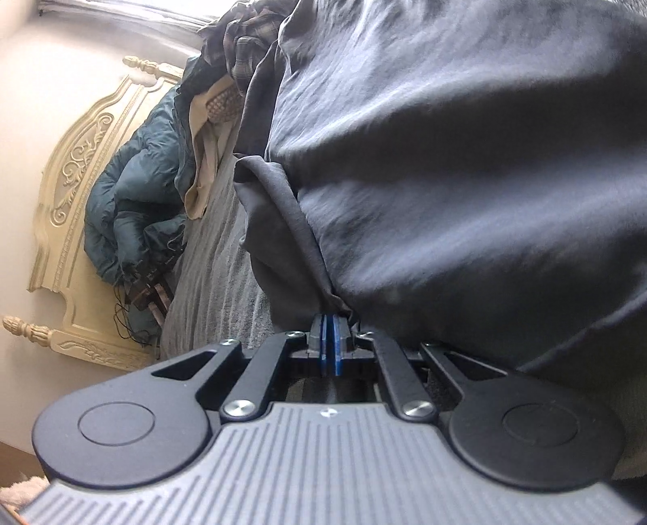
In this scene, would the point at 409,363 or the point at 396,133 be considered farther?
the point at 396,133

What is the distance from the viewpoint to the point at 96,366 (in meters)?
0.934

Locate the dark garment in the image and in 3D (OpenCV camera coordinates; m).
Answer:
(464, 161), at (0.045, -0.030, 0.090)

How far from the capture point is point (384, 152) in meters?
0.123

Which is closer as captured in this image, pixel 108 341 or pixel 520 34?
pixel 520 34

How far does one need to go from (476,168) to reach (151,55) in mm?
2440

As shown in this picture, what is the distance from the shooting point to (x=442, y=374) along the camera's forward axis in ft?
0.231

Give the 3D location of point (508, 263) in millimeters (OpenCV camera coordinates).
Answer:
(48, 3, 72)

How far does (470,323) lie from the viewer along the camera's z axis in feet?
0.269

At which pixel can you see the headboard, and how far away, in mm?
(77,194), 1100 mm

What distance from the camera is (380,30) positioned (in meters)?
0.136

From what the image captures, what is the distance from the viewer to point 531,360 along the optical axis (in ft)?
0.211

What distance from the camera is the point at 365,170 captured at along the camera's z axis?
0.448 ft

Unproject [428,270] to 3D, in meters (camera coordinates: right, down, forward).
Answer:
(0.032, 0.006, 0.094)

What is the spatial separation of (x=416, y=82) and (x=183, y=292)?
24.21 inches

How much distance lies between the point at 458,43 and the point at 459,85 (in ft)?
0.081

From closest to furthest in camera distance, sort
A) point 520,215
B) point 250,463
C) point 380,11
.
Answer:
point 250,463, point 520,215, point 380,11

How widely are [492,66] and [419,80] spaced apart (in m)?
0.036

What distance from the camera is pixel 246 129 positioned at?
0.315 meters
